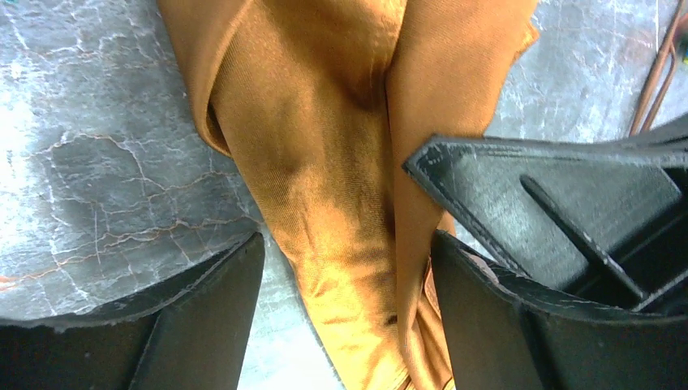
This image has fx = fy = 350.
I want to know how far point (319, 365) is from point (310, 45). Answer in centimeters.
16.1 cm
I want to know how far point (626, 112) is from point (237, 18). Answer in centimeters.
38.8 cm
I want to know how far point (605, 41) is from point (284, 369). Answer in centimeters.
33.8 cm
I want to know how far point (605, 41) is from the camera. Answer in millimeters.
281 mm
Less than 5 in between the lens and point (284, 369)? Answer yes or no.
no
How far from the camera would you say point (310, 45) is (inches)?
4.6 in
